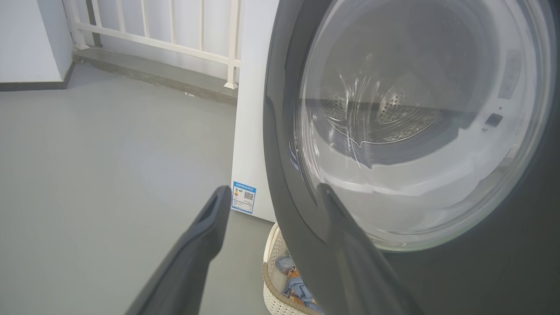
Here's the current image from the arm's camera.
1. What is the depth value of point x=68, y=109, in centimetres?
About 92.5 centimetres
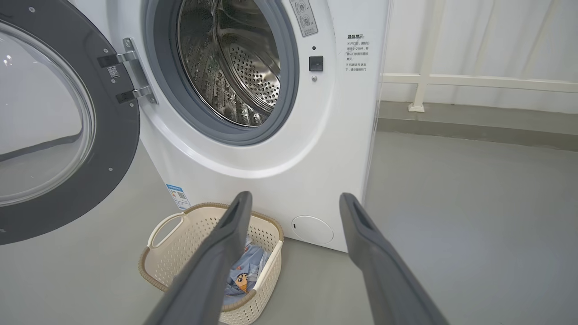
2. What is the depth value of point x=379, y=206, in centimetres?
About 69.3 centimetres
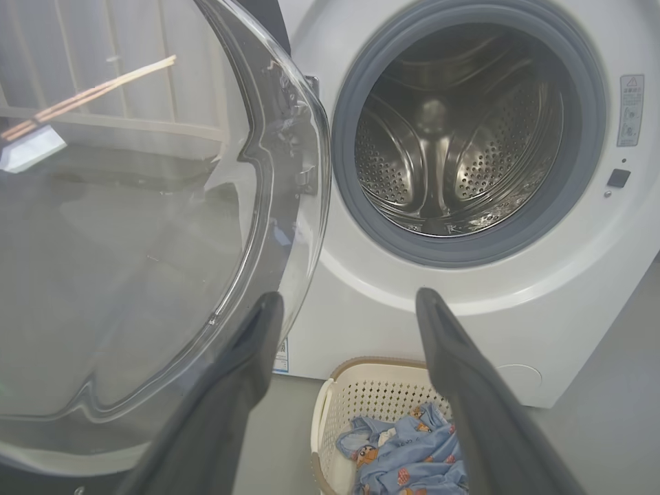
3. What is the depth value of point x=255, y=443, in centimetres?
About 56.1 centimetres
